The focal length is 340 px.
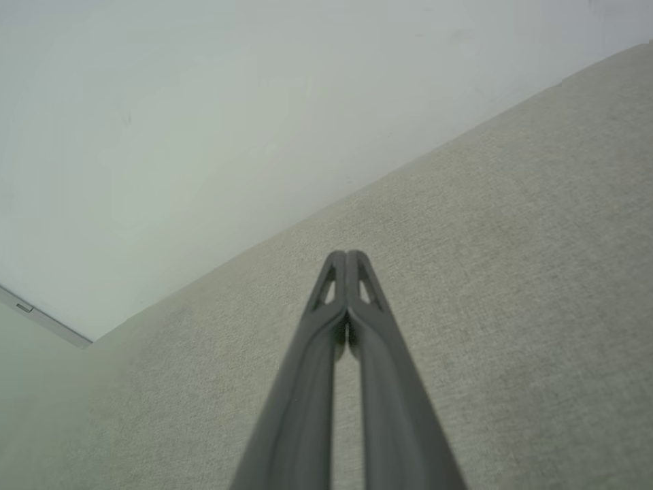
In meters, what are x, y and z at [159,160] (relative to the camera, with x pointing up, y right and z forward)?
(0.161, -0.315, 0.639)

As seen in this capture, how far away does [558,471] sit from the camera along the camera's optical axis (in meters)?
0.13

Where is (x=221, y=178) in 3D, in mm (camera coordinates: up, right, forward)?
(129, -203, 652)

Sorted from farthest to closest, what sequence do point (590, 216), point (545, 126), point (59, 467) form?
point (59, 467)
point (545, 126)
point (590, 216)

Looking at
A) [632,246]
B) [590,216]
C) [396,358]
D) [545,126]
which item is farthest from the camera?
[545,126]

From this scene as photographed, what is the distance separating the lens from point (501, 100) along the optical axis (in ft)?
1.75

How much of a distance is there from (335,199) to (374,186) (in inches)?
8.77

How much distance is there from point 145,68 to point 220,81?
125 mm

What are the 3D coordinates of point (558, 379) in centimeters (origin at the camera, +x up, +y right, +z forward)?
(-6.5, 11.1, 15.3)

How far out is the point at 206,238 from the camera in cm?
73.8

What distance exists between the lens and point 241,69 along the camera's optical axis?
53.7cm

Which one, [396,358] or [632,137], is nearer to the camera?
[396,358]

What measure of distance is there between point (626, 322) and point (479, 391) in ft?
0.26

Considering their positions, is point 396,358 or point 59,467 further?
point 59,467

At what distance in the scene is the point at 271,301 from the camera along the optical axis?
34.4 cm

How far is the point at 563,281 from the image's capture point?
0.599ft

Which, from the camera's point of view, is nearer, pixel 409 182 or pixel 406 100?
pixel 409 182

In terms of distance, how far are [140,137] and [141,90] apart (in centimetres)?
8.6

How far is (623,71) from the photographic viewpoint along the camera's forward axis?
0.30 meters

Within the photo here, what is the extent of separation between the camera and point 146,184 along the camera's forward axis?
0.67 metres

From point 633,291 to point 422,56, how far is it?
47.1 centimetres

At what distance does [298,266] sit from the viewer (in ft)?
1.21

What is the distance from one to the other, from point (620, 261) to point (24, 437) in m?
0.74
